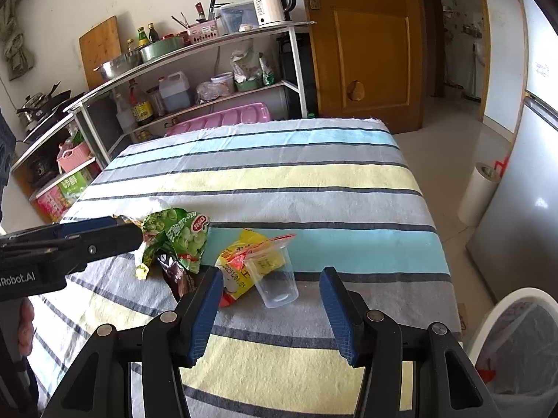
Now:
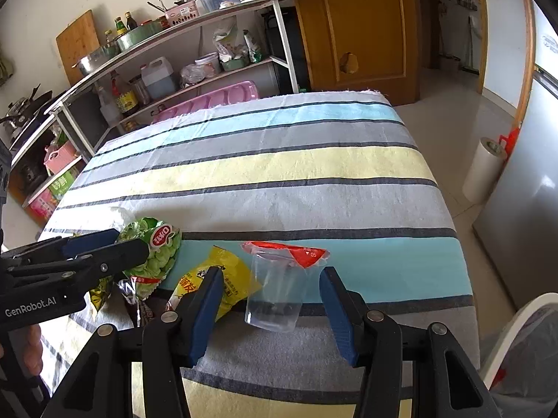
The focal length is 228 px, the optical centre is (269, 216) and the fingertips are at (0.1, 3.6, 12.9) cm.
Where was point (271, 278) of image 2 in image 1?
[291, 256]
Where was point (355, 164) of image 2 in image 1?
[356, 178]
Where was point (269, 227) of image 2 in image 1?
[290, 220]
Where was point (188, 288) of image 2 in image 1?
[231, 260]
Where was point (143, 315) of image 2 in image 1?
[188, 283]
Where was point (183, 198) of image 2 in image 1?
[215, 196]
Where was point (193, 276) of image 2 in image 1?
[233, 250]
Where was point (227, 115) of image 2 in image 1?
[250, 133]
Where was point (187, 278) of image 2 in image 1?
[228, 252]
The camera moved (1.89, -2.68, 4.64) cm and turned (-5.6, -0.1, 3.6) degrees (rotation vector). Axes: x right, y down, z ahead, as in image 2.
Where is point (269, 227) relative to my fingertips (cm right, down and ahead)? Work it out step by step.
Match in image 1: (290, 220)
Lens distortion: small
With the camera's turn undone = (290, 220) rotated by (5.6, 0.1, -3.6) degrees = (290, 196)
Shift in y = 196 - 227 = -31 px
Pixels from centre = 196 - 216 = -20 px
Depth = (focal length * move down - pixels from centre * move ahead) / shift = (228 * (-2.68) - (-20) * 4.64) / (-31) = (-611.04 - (-92.8)) / (-31) = -518.24 / (-31) = 16.7 cm
Right of the camera = (x - centre x) * depth / focal length = (269 - 269) * 16.7 / 228 = 0.0 cm
Down from the camera = (y - centre y) * depth / focal length = (227 - 216) * 16.7 / 228 = 0.8 cm
Offset = (right, down, depth) - fingertips = (0.0, 0.8, 16.7) - (0.1, 3.6, 12.9) = (-0.1, -2.8, 3.8) cm
Is that point where the fingertips would close? no
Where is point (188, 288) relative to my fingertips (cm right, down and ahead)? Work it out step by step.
Match in image 1: (231, 260)
Lens distortion: too large to triangulate
Depth ~ 12.5 cm
Right of the camera ~ -4.8 cm
Down from the camera ~ 4.3 cm
Offset = (right, down, depth) - fingertips = (-4.8, 4.3, 12.5) - (0.1, 3.6, 12.9) = (-4.9, 0.7, -0.4) cm
Is that point where the fingertips would close? maybe
